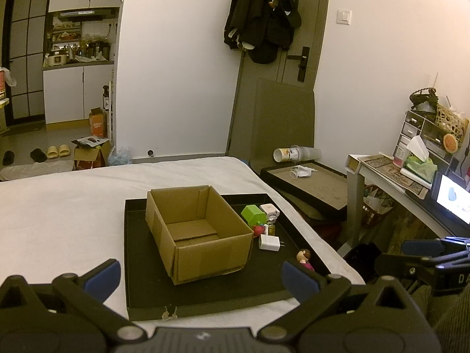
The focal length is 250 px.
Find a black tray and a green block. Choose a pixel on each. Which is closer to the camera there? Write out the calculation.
Black tray: at (153, 294), depth ≈ 40.2 cm
Green block: at (254, 216), depth ≈ 56.4 cm
Comparison: 40.2 < 56.4
Closer to the camera: black tray
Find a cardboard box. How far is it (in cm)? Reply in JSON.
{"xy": [217, 246], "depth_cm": 39.4}
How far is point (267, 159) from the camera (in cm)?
102.4
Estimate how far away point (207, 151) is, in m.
1.867
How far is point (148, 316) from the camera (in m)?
0.340
